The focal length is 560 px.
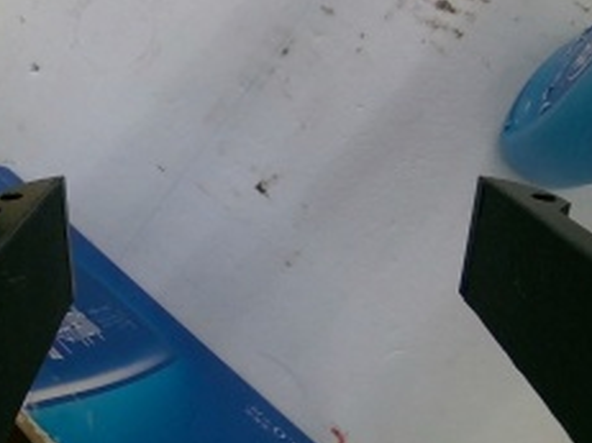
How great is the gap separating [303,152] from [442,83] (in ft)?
0.261

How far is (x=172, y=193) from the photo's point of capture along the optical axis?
30.4cm

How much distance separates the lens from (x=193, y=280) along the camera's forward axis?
302mm

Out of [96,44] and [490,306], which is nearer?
[490,306]

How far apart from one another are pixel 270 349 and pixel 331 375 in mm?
34

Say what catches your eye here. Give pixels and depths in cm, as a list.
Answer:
- open blue cardboard box (101, 364): 19.5 cm

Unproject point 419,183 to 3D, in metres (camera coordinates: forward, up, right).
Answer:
(0.297, 0.020, 0.062)

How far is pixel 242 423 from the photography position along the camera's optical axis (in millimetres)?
244

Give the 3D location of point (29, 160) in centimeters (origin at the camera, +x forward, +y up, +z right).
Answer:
(31.0, 3.6, -15.7)

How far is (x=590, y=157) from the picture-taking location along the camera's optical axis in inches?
8.68

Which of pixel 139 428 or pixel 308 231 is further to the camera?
pixel 308 231

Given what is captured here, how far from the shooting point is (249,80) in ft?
0.998

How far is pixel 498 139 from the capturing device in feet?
0.972

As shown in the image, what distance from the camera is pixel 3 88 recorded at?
31.3 cm

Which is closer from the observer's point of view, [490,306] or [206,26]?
[490,306]

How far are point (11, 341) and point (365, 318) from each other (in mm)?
235

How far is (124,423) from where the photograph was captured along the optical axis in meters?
0.174

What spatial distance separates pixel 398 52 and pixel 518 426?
197 mm
